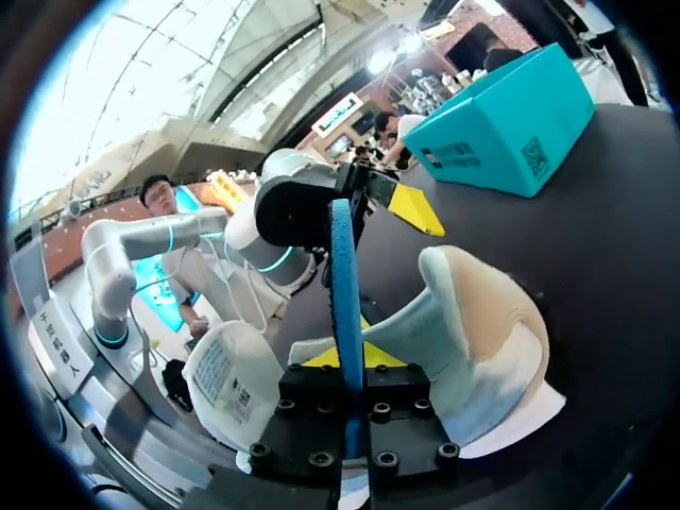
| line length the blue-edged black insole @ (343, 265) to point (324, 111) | 7391 mm |
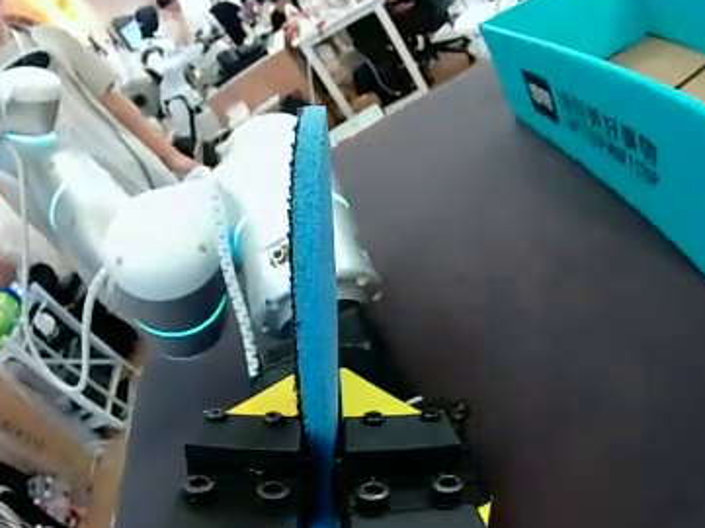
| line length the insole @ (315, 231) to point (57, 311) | 2178 mm |
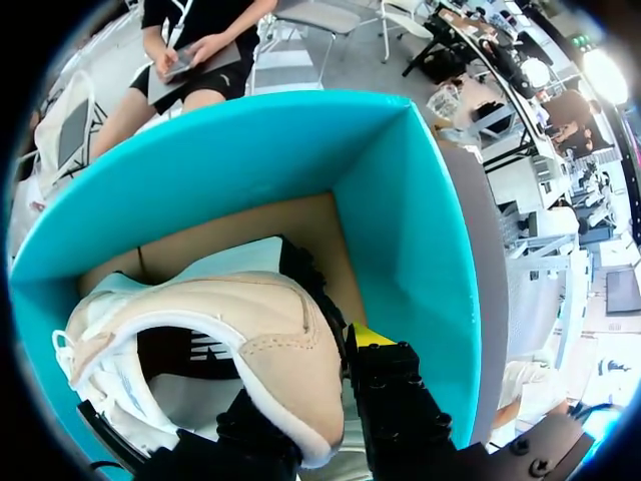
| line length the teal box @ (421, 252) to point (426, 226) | 16 mm |
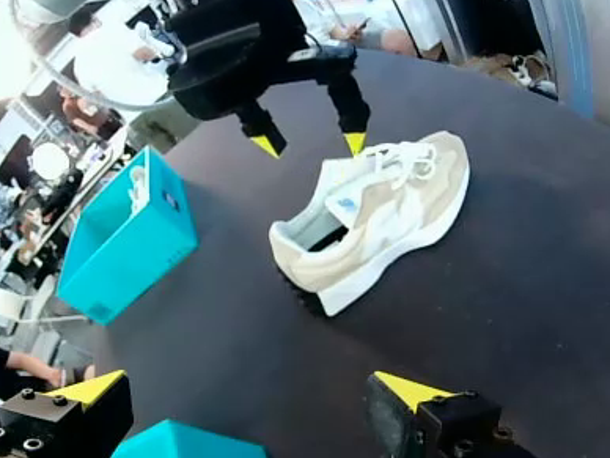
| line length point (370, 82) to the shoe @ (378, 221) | 494 mm |
